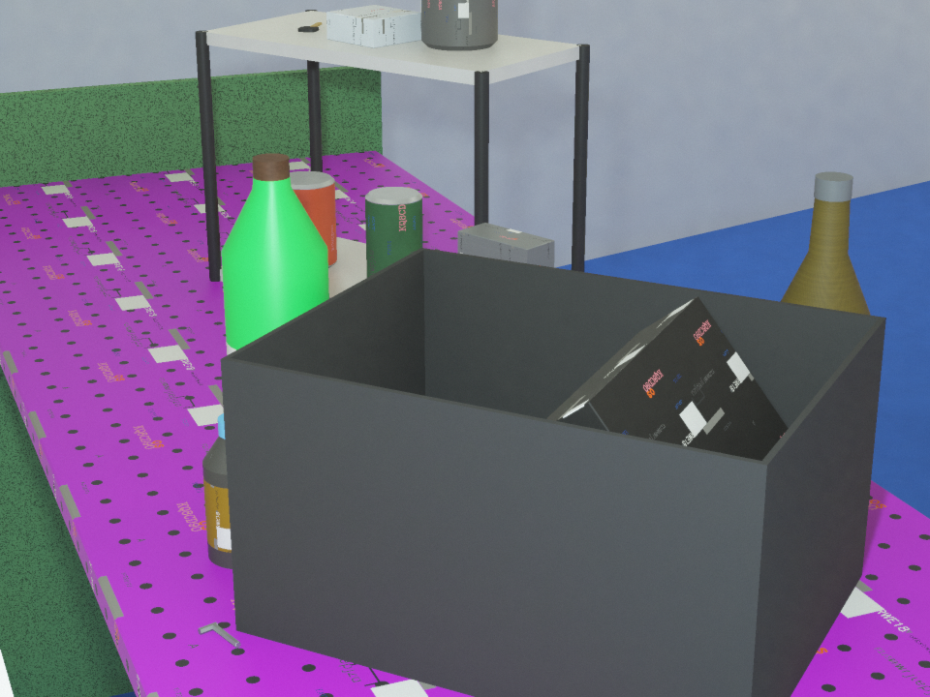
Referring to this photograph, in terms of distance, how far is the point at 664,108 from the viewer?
201.12 inches

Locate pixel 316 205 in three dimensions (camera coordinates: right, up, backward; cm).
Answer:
(-17.9, 17.2, -199.4)

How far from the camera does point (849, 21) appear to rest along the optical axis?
5492 millimetres

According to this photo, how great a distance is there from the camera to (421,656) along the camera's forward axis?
1.174 metres

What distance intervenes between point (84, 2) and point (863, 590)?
3.040m

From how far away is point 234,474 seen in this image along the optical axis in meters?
1.200

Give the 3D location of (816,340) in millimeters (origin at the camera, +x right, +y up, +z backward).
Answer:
(272, 6, -1279)

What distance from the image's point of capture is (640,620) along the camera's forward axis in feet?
3.542

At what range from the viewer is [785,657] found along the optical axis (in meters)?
1.129

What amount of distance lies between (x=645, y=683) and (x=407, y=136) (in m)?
3.576

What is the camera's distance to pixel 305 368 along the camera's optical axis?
1.270 m

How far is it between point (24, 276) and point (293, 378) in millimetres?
1012

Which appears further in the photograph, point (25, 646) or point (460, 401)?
point (25, 646)

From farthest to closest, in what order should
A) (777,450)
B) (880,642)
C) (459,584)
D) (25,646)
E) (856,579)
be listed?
(25,646)
(856,579)
(880,642)
(459,584)
(777,450)

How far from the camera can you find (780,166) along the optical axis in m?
5.496

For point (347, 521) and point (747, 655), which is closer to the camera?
point (747, 655)

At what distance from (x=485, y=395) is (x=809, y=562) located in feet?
1.236
